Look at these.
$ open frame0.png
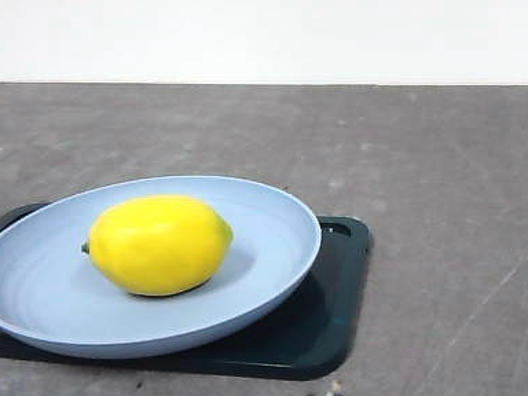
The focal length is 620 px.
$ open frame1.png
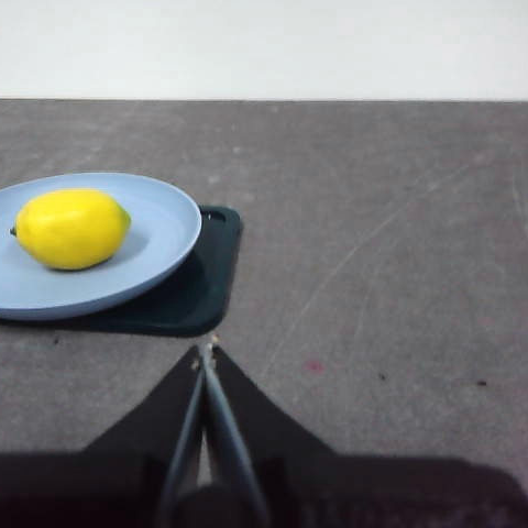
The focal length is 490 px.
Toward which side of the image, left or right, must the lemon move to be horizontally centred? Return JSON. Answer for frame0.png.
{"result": "right"}
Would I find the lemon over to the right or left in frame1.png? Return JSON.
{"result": "left"}
